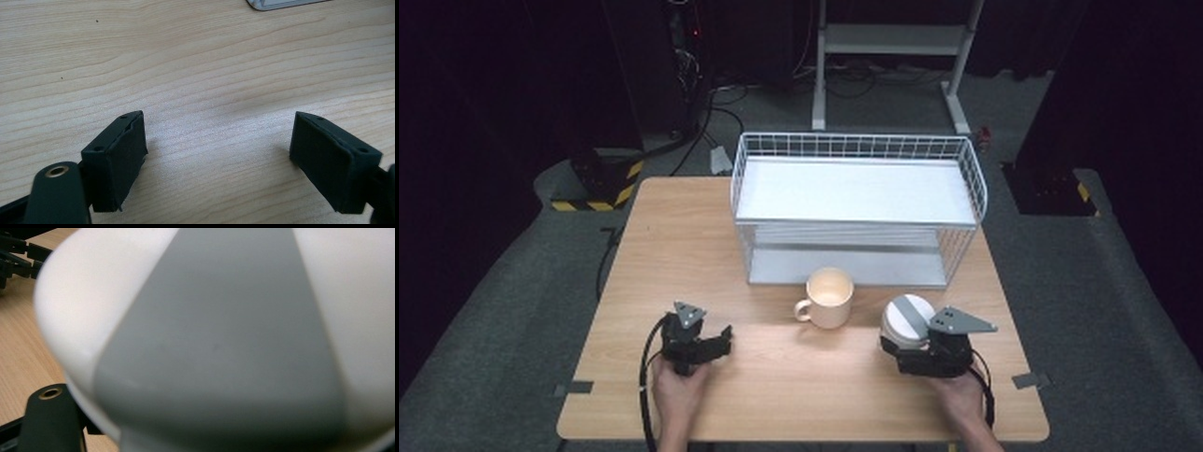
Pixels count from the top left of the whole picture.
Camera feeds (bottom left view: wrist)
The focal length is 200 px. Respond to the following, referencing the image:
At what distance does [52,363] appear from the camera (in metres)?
0.20

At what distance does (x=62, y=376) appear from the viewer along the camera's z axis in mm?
190

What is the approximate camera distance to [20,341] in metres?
0.23

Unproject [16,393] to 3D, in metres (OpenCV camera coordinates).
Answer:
(-0.164, 0.049, 0.182)

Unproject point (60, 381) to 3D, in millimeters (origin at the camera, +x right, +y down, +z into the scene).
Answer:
(-127, 39, 187)

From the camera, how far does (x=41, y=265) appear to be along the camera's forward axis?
281 millimetres

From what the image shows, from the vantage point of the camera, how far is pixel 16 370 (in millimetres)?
201

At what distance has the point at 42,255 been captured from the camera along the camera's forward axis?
324mm

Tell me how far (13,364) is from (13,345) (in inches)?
1.30

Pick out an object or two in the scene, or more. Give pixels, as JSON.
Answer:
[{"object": "bowl", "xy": [224, 336]}]

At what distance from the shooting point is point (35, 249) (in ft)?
1.04

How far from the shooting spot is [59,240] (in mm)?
419
